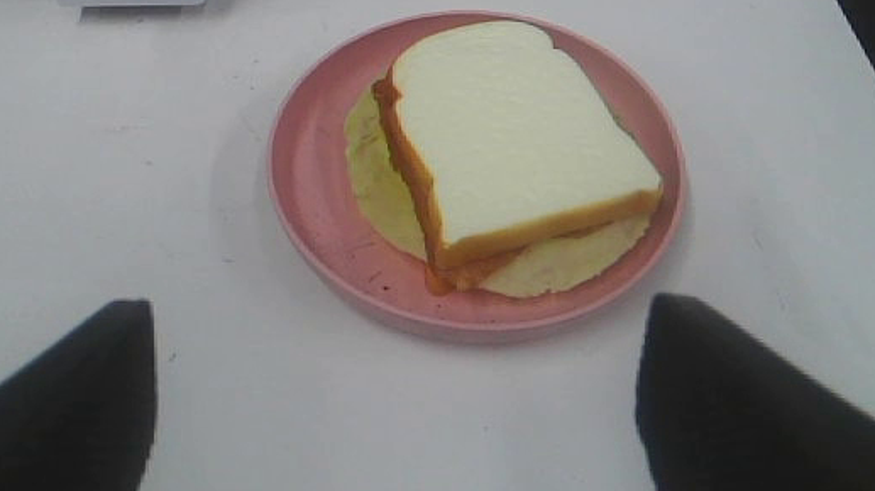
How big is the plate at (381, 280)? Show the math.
Real size ≈ 20.4 cm
Opposite edges: (269, 176), (684, 176)
Size in the image = 684 − 269 = 415 px
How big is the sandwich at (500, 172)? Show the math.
Real size ≈ 14.7 cm
Opposite edges: (397, 57), (591, 274)
Size in the image = √((591 − 397)² + (274 − 57)²) = 291 px
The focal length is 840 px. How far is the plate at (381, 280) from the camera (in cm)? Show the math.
Depth = focal length × real size ÷ size in the image = 840 × 20.4 ÷ 415 = 41.3 cm
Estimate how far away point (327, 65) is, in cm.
47.4
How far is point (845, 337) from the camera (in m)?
0.39
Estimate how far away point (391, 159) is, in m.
0.43
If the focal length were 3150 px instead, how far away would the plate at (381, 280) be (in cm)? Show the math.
Depth = focal length × real size ÷ size in the image = 3150 × 20.4 ÷ 415 = 154.8 cm
